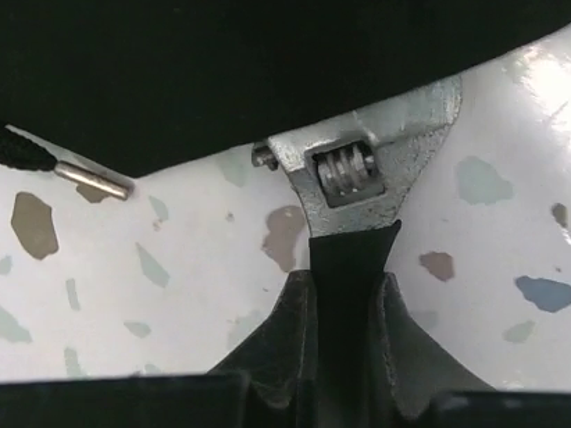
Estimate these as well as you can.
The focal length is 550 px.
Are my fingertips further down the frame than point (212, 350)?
No
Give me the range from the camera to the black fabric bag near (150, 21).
Approximately 12.8 cm
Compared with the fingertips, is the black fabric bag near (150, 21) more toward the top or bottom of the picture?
Top
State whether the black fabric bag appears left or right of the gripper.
Left
